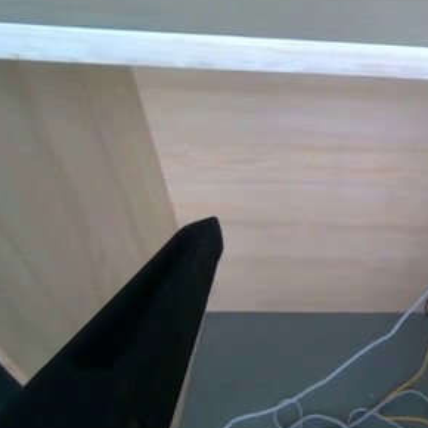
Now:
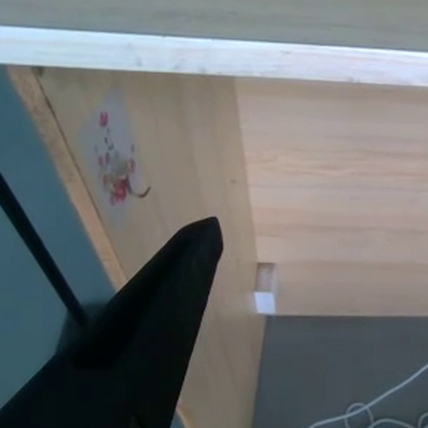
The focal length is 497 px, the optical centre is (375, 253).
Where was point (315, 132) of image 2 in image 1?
[220, 126]
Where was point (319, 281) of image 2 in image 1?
[252, 276]
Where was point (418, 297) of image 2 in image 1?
[354, 293]
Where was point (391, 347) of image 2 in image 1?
[328, 343]
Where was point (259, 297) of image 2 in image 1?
hidden
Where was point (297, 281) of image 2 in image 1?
[229, 276]
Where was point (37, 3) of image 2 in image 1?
out of view
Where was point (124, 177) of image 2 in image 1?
out of view
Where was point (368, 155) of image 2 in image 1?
[278, 149]
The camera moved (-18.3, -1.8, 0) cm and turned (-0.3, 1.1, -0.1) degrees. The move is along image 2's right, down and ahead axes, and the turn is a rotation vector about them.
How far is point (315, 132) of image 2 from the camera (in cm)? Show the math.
Match in image 1: (220, 126)
Lens distortion: small
Corrected for the turn = (220, 126) rotated by (0.3, -1.1, 0.1) degrees = (209, 122)
Parallax in x = 209 - 315 = -106 px
Pixels from centre = 209 - 375 = -166 px
Depth = (focal length * move right - pixels from centre * move ahead) / parallax = (497 * (-18.3) - (-166) * 0) / (-106) = (-9095.1 - 0) / (-106) = -9095.1 / (-106) = 85.8 cm
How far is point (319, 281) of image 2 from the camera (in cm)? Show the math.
Match in image 1: (252, 276)
Lens distortion: small
Corrected for the turn = (252, 276) rotated by (0.3, -1.1, 0.1) degrees = (242, 273)
Parallax in x = 242 - 319 = -77 px
Pixels from centre = 242 - 375 = -133 px
Depth = (focal length * move right - pixels from centre * move ahead) / parallax = (497 * (-18.3) - (-133) * 0) / (-77) = (-9095.1 - 0) / (-77) = -9095.1 / (-77) = 118.1 cm
